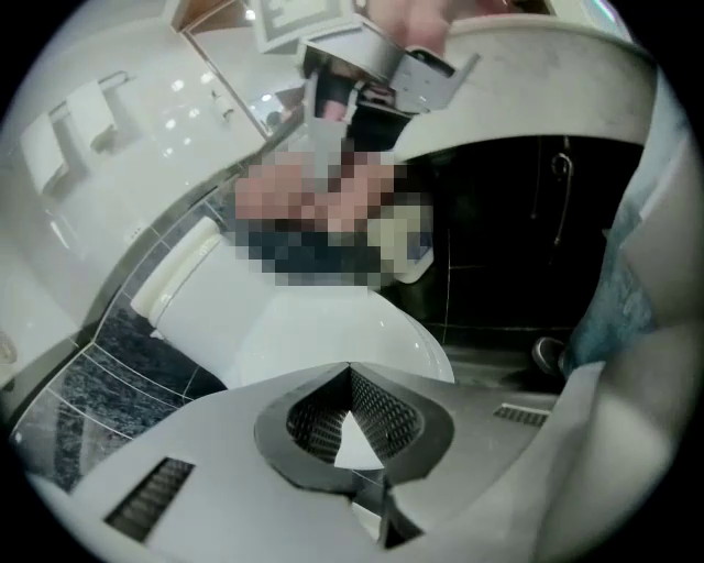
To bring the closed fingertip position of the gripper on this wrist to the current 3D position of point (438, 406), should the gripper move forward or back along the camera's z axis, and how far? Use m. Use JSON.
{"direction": "back", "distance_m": 0.057}

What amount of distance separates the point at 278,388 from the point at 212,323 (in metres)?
0.494

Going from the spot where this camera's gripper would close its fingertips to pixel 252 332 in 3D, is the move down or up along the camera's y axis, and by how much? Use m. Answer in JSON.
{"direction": "down", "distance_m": 0.116}

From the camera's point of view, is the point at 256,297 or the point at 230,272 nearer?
the point at 230,272

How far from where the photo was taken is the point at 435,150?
0.887 ft

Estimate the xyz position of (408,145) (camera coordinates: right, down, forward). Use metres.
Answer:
(0.127, -0.287, 0.289)

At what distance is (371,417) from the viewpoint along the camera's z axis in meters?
0.081

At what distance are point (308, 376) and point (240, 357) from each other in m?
0.512

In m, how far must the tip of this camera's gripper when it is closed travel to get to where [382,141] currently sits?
0.190

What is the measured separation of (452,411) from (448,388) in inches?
0.74

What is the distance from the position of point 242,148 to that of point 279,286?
2.305 feet

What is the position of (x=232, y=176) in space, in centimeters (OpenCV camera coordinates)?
(-51.8, -46.1, 58.3)

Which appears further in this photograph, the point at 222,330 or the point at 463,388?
the point at 222,330

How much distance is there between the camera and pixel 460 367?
48.0 cm

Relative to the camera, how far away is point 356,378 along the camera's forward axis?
95 mm

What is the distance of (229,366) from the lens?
42.3cm

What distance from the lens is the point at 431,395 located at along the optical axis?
0.062 m

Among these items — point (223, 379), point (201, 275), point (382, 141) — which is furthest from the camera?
point (223, 379)

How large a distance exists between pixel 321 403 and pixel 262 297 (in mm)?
523

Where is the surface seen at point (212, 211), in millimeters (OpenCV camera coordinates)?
(-553, -277, 539)

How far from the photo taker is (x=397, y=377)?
8.5 centimetres

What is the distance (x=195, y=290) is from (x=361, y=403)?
51.6cm

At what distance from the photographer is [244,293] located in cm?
47.7

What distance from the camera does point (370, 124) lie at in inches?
4.57

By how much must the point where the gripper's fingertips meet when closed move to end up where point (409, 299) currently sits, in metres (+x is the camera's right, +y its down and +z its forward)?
(0.278, 0.041, 0.646)

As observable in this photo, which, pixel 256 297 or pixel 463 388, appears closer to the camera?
pixel 463 388

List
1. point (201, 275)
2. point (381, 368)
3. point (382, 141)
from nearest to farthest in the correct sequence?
point (381, 368), point (382, 141), point (201, 275)
